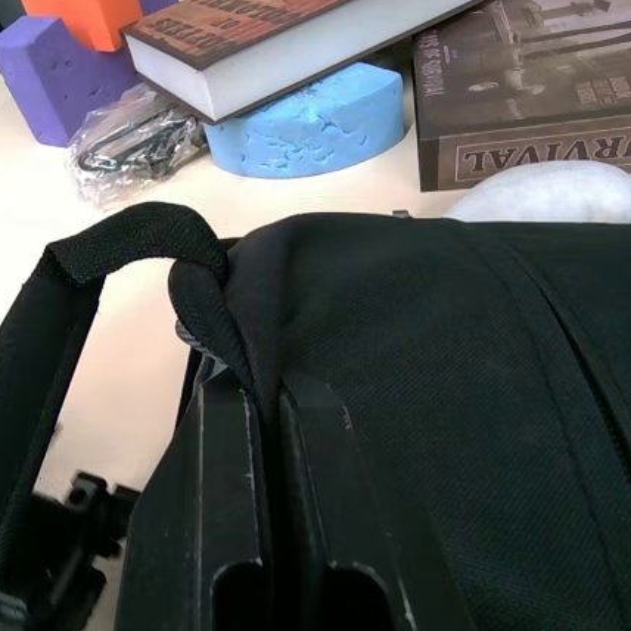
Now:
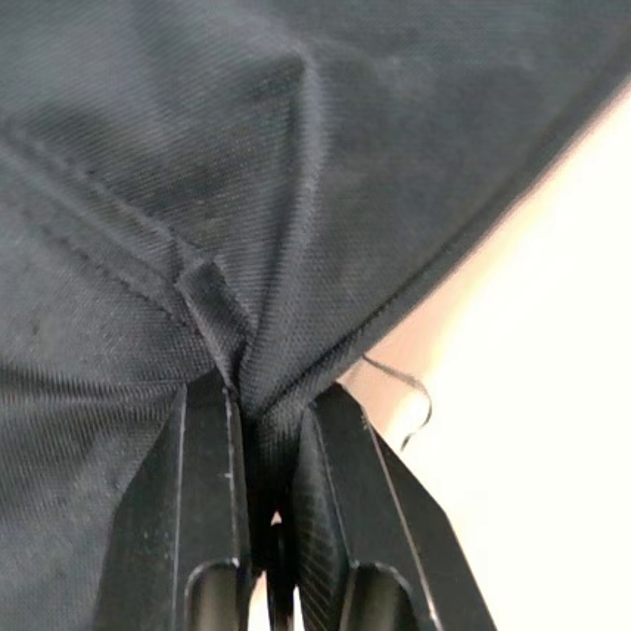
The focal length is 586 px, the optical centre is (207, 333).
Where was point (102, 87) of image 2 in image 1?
out of view
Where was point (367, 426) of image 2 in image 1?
on the gripper
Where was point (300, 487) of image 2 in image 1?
on the gripper
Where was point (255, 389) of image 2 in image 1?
moved
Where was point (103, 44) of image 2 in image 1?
out of view
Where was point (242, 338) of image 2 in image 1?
moved
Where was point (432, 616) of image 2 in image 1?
on the gripper
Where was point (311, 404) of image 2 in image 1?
on the gripper
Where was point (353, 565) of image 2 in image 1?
on the gripper
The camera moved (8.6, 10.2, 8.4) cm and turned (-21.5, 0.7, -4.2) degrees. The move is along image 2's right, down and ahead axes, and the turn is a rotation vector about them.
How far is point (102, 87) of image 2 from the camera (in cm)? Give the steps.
In image 1: out of view, so can't triangulate
Depth by eye ≈ 9.9 cm
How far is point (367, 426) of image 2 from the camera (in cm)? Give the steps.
In image 1: it moves with the camera, so can't triangulate
Depth by eye ≈ 7.2 cm
